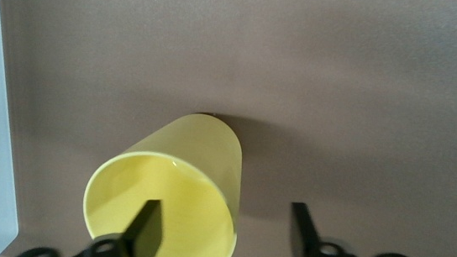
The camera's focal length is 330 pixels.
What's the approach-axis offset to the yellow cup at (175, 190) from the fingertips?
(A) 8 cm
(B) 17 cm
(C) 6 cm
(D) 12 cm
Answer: (C)
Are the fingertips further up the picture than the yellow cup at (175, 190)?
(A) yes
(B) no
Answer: (B)
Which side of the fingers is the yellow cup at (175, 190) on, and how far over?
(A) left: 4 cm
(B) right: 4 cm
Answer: (A)
